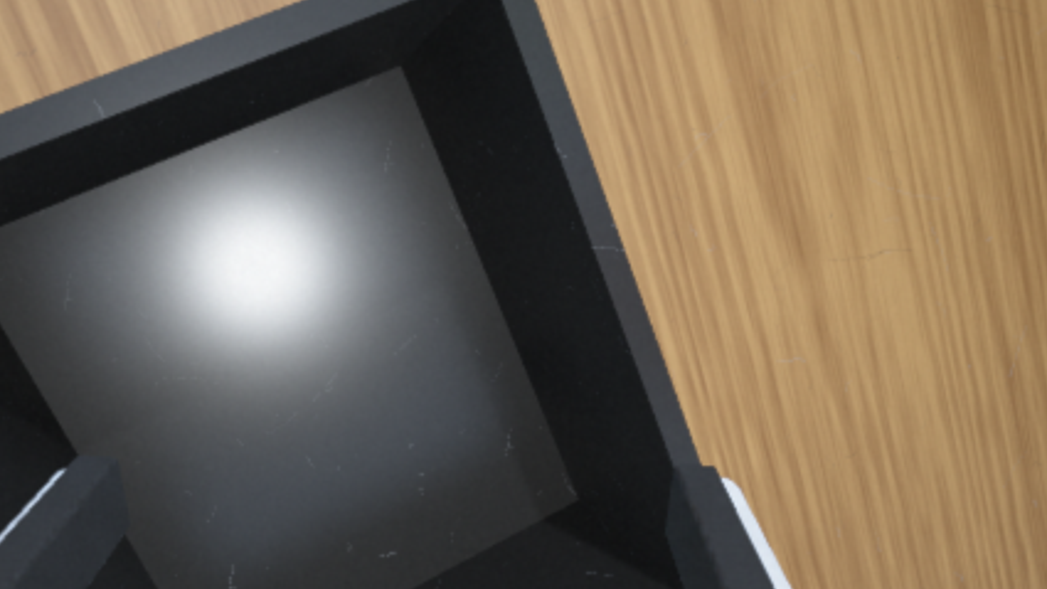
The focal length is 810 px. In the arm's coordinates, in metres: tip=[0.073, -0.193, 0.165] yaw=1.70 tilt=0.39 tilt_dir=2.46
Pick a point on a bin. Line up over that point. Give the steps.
Bin: pixel (269, 398)
Spot straight below the gripper: (331, 383)
Error right in the picture ≈ -0.018 m
Error up in the picture ≈ -0.004 m
Picture right, in the arm's axes = (cos(yaw), sin(yaw)) = (cos(1.70), sin(1.70)) = (-0.129, 0.992)
Picture up, in the arm's axes = (-sin(yaw), cos(yaw)) = (-0.992, -0.129)
Move = error right × picture right + error up × picture up = -0.018 × (-0.129, 0.992) + (-0.004) × (-0.992, -0.129) = (0.006, -0.017) m
Goal = tip + move = (0.073, -0.193) + (0.006, -0.017) = (0.079, -0.210) m
Length of the move = √(0.006² + (-0.017)²) = 0.018 m
Already lined up (within 0.02 m)? 0.018 < 0.02, so yes
